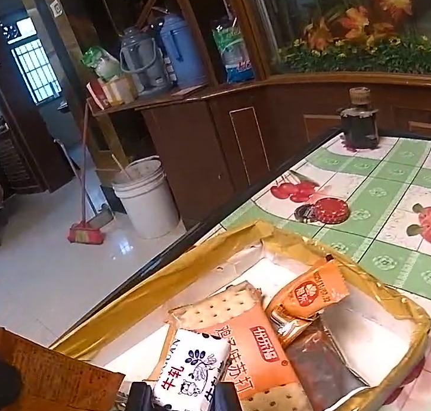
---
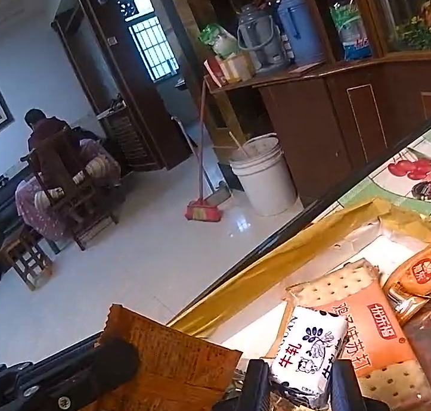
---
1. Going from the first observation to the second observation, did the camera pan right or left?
left
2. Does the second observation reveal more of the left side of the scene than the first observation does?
yes
